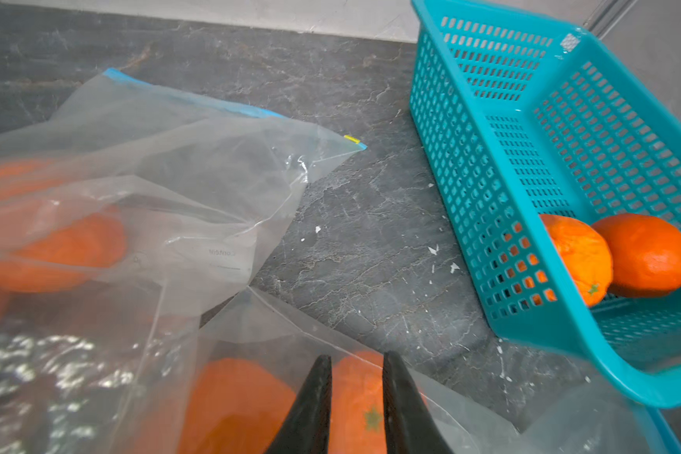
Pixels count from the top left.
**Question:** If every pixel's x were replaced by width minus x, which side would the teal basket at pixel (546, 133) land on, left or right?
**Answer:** left

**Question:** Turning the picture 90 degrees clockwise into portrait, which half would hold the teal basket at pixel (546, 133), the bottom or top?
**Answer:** bottom

